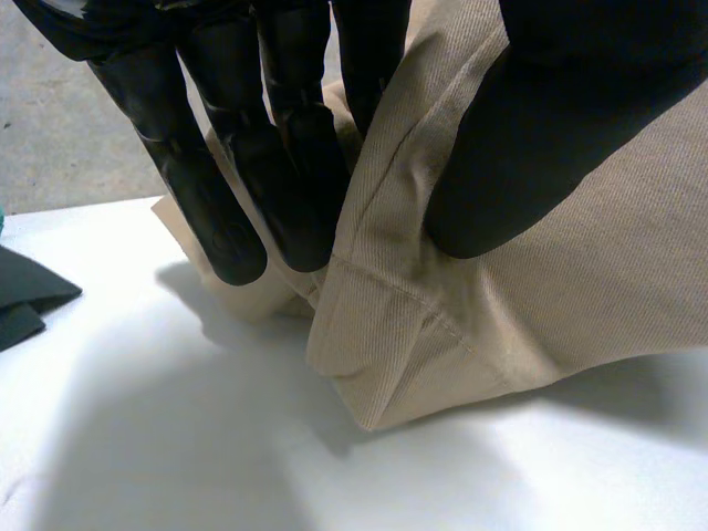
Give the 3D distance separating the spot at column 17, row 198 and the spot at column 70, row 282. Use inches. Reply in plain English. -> Around 15.3 in, point to point.
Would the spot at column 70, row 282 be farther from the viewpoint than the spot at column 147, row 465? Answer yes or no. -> Yes
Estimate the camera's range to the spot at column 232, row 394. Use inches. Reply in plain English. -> Looks like 5.7 in.
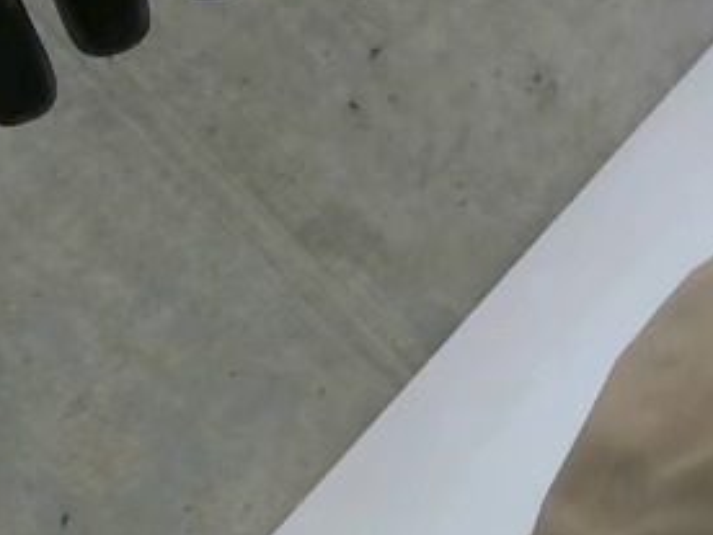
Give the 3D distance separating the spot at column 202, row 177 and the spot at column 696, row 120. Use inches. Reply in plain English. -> Around 12.2 in, point to point.
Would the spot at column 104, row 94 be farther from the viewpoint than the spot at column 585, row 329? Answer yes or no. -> Yes
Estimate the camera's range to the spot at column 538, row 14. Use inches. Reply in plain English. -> Looks like 27.9 in.
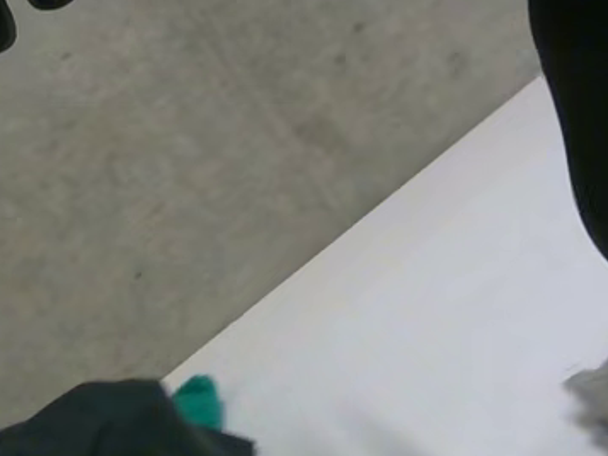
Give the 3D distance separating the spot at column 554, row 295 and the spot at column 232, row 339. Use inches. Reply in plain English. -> Around 13.7 in, point to point.
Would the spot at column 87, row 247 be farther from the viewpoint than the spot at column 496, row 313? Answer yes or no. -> Yes
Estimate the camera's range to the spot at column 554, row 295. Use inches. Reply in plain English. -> Looks like 14.8 in.
